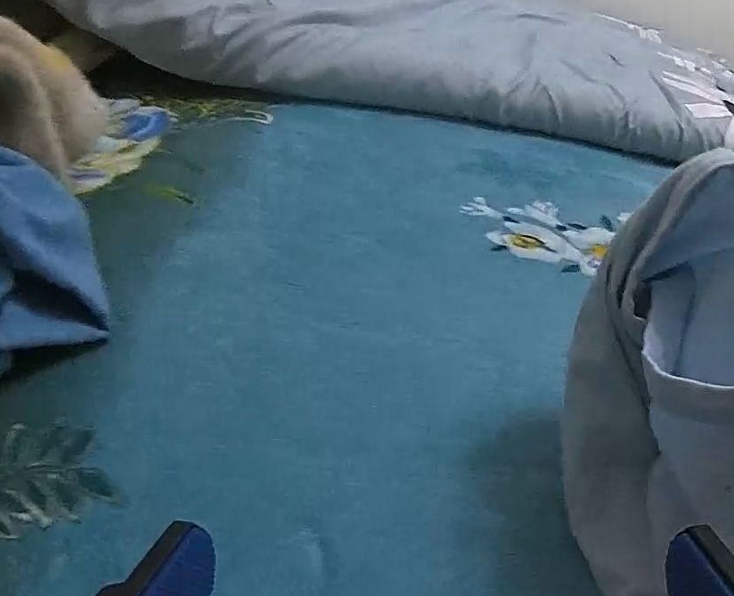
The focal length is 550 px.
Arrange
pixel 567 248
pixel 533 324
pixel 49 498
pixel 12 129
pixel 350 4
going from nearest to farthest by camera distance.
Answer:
pixel 49 498 → pixel 12 129 → pixel 533 324 → pixel 567 248 → pixel 350 4

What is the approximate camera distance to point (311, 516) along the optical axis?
0.208 metres

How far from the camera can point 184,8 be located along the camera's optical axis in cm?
47.8

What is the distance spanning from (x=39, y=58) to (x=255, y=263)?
0.194 m

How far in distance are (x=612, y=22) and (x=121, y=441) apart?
1270 millimetres

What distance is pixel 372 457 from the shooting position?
23.5 centimetres

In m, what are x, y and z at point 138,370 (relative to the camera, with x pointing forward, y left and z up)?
(0.257, 0.116, -0.033)

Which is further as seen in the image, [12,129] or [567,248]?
[567,248]

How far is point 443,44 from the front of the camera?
21.90 inches

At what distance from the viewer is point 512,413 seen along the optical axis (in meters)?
0.262

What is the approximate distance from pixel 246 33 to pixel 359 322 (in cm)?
36.3

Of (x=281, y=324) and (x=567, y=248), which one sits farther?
(x=567, y=248)

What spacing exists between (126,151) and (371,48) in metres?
0.262

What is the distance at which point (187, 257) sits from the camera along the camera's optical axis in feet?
1.075

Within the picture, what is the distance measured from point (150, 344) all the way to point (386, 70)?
1.227 ft

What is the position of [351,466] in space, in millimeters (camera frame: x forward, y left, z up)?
(230, 8, -73)

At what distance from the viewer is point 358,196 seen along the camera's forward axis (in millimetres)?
404

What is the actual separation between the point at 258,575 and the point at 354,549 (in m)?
0.039

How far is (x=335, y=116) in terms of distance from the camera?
0.509 meters

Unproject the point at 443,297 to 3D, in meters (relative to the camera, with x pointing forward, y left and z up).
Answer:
(0.326, -0.046, 0.001)

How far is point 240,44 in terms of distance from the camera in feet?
1.630

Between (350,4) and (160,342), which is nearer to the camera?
(160,342)

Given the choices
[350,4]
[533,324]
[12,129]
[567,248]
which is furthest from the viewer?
[350,4]
